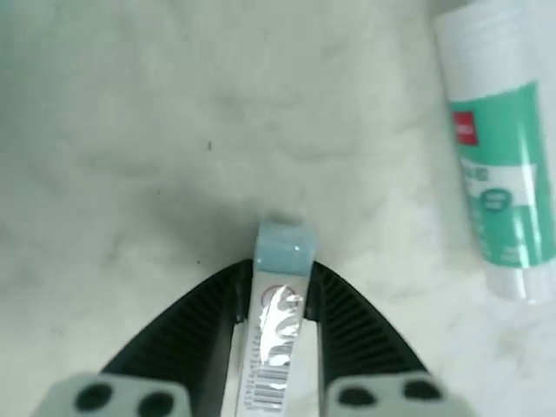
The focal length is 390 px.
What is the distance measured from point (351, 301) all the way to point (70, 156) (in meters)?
0.10

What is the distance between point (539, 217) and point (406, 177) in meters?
0.04

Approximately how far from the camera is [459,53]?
0.373 feet

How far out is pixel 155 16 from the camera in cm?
11.5

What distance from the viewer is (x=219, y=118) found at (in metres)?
0.13

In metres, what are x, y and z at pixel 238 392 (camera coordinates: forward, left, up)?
(0.134, 0.016, -0.063)

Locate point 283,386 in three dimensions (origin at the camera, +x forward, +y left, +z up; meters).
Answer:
(0.133, 0.001, -0.060)

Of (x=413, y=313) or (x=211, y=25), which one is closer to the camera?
(x=211, y=25)

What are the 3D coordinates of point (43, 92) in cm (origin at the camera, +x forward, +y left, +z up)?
(12.1, 7.4, 3.6)

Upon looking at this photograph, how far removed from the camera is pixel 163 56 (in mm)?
119

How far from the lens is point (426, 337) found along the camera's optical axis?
0.525ft

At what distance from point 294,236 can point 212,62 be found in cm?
5.9

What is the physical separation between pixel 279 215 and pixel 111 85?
0.222 feet

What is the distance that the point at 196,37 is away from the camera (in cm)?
11.8

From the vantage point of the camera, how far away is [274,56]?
0.397ft

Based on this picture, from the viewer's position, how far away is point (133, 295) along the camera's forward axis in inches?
5.77

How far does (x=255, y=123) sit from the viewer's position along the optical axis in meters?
0.13

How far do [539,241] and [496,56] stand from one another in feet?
0.20

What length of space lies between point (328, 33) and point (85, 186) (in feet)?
0.30
